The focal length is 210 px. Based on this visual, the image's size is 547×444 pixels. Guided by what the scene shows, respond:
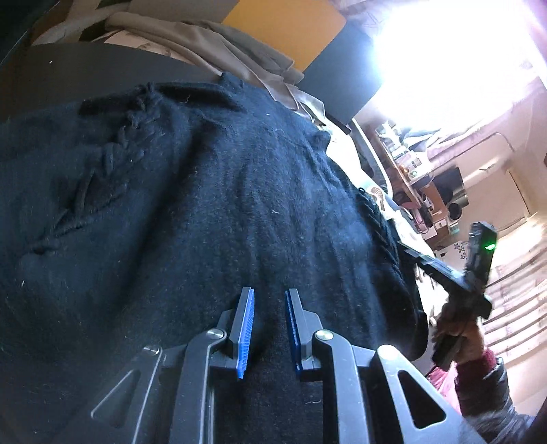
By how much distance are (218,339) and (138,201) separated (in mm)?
103

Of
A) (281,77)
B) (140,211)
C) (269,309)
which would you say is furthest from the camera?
(281,77)

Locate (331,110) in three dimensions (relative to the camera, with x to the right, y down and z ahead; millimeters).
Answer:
(289, -590, 811)

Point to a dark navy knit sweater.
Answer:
[212,204]

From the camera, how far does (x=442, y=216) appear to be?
5.614 ft

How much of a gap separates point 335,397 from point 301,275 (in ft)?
0.43

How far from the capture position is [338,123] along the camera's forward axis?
2.632ft

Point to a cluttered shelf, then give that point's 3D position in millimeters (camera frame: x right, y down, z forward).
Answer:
(427, 191), at (1647, -490, 1687)

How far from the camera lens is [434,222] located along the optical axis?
5.754 feet

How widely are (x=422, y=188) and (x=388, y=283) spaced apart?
79.31 inches

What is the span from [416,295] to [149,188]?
346mm

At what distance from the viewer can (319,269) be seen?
19.2cm

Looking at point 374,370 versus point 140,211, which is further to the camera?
point 140,211

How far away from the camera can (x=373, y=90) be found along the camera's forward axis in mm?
757

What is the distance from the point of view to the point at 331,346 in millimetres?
69

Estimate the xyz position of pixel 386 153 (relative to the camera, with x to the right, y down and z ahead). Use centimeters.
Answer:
(75.4, -54.1, 111.3)

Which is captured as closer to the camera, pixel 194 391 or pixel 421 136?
pixel 194 391

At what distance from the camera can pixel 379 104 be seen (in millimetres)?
1048

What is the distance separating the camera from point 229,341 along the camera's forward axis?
0.07 m
